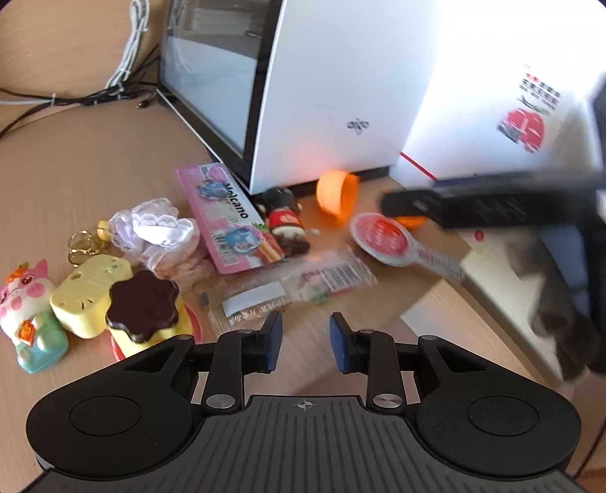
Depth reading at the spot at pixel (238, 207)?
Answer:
0.198 metres.
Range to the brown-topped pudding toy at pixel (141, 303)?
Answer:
0.112 metres.
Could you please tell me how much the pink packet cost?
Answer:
I'm sorry, but the photo doesn't show what the packet cost.
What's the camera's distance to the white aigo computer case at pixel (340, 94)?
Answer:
0.200 metres.
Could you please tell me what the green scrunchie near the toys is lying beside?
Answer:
The scrunchie-like ruffled item is actually whitish-lavender rather than green, and it lies beside the pink packet.
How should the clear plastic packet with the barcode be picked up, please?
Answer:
Please pinch it gently by one edge so that the thin plastic doesn't tear or slip.
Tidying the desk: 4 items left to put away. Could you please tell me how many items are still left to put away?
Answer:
4 items
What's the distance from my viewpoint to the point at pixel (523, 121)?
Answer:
0.190 metres.
